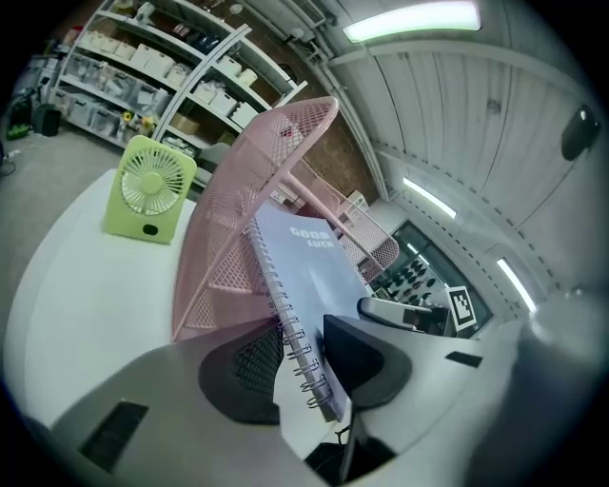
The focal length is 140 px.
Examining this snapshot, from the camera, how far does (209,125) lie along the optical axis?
1463mm

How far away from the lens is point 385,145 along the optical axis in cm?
240.1

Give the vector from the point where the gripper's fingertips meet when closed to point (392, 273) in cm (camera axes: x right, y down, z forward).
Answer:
(248.9, 72.5, 347.7)

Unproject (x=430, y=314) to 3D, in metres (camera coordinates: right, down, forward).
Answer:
(0.168, 0.091, 0.141)

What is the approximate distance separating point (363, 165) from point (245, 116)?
286.4cm

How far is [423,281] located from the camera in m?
3.05

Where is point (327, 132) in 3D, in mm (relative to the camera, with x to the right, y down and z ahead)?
(478, -2129, 2289)

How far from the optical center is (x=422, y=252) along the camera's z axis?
3.24 meters

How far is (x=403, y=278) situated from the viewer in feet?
11.08

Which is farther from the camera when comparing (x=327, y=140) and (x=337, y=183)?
(x=337, y=183)

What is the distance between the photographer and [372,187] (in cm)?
372.2

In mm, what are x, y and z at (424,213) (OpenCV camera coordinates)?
(3256, -852, 3116)

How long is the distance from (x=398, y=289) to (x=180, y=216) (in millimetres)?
4412

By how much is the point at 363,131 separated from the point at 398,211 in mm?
2557

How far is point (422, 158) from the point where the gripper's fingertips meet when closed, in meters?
3.10

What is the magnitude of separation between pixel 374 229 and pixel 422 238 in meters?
4.45

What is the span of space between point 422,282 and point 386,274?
0.98 meters

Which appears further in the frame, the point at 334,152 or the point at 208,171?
the point at 334,152

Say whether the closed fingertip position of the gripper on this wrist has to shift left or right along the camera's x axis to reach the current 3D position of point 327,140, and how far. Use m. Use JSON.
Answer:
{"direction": "right", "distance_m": 0.480}

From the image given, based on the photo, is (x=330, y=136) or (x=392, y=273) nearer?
(x=330, y=136)

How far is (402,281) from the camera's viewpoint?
3.37 metres

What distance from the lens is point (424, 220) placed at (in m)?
3.13

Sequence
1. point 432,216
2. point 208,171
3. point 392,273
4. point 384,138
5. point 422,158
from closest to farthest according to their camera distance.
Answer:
point 208,171 → point 422,158 → point 384,138 → point 432,216 → point 392,273

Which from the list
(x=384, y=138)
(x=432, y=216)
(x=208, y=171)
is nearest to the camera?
(x=208, y=171)

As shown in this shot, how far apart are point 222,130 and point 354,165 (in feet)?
9.03

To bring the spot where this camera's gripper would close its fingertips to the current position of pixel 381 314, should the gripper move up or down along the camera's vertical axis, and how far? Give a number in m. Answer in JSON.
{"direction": "down", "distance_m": 0.034}

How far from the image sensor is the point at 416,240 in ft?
11.20
